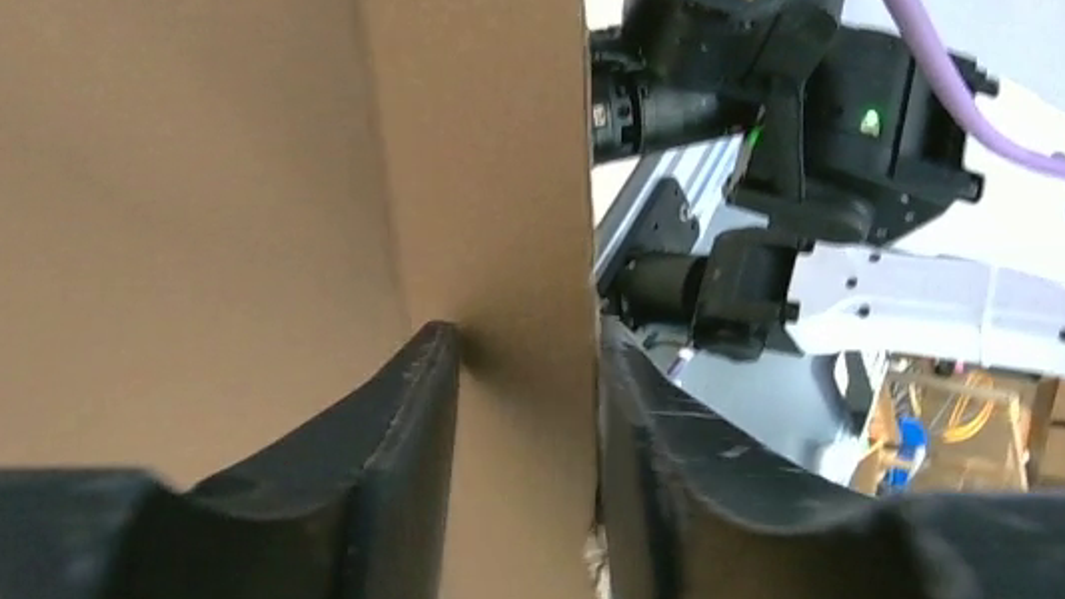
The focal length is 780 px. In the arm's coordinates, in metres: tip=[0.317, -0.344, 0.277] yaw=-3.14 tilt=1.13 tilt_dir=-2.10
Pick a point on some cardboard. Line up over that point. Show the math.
Cardboard: pixel (230, 96)
Spot straight below the gripper: (522, 339)
Offset right in the image ≈ -0.027 m
Offset up in the image ≈ 0.052 m
Image right, in the arm's axes = (cos(yaw), sin(yaw)) = (cos(-3.14), sin(-3.14)) = (-1.000, -0.002)
Image up, in the arm's axes = (-sin(yaw), cos(yaw)) = (0.002, -1.000)
Move = offset right × image right + offset up × image up = -0.027 × (-1.000, -0.002) + 0.052 × (0.002, -1.000) = (0.027, -0.052) m
Target = tip + move = (0.317, -0.344) + (0.027, -0.052) = (0.344, -0.396) m
Distance to move = √(0.027² + (-0.052)²) = 0.059 m
Lined up before moving (within 0.02 m)? 0.059 ≥ 0.02, so no
